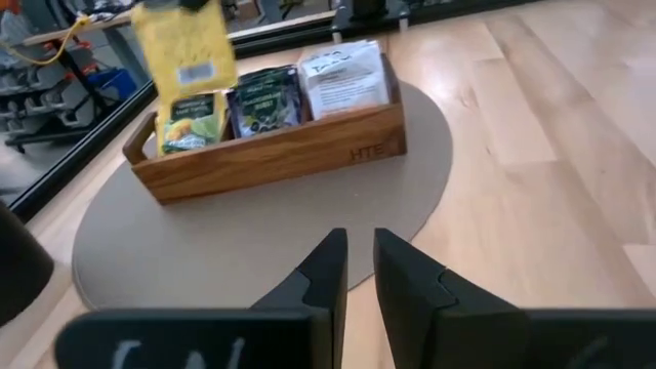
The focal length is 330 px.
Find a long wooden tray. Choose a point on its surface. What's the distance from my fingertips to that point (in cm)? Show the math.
Where the fingertips would meet: at (361, 245), depth ≈ 11.0 cm
Long wooden tray: at (277, 154), depth ≈ 28.9 cm
Ahead = object depth − fingertip depth = 28.9 − 11.0 = 17.9 cm
Right of the fingertips ≈ -5.7 cm
Down from the fingertips ≈ -4.8 cm
Straight-line distance = √(ahead² + right² + down²) = √(17.9² + (-5.7)² + (-4.8)²) = 19.4 cm
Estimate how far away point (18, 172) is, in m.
2.461
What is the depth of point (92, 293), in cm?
25.5
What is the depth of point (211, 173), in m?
0.301
